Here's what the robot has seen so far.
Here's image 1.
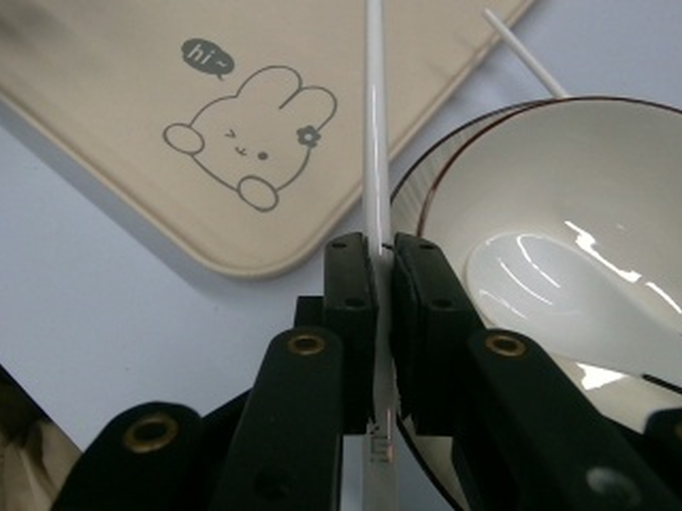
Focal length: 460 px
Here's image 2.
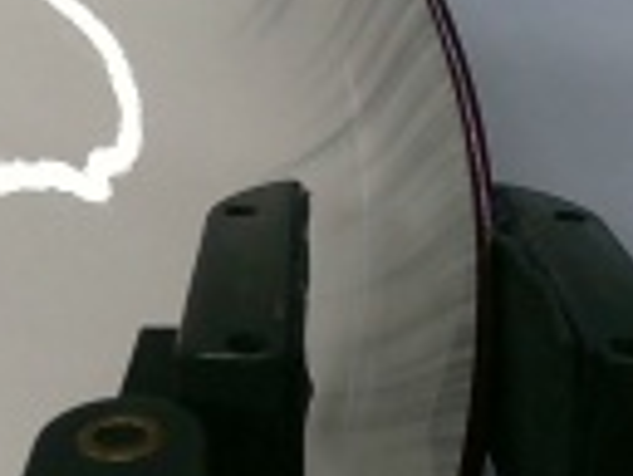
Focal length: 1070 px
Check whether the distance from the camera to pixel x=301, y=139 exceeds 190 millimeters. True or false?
False.
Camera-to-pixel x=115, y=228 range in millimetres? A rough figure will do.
136
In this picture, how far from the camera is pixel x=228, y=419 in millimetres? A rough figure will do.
80
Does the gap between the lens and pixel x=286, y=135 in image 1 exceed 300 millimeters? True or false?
False.
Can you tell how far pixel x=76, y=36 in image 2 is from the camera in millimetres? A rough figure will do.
144
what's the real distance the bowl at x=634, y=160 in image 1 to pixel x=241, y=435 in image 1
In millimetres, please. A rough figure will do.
152
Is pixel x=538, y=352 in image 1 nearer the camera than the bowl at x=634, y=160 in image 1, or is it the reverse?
pixel x=538, y=352 in image 1
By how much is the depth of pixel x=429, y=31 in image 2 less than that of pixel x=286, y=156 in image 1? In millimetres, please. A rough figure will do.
107
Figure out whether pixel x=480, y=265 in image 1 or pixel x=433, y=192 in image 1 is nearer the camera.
pixel x=433, y=192 in image 1
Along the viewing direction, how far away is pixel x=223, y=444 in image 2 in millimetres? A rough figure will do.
80
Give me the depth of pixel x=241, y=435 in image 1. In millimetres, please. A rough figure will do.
54
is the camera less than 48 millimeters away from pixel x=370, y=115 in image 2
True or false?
False.
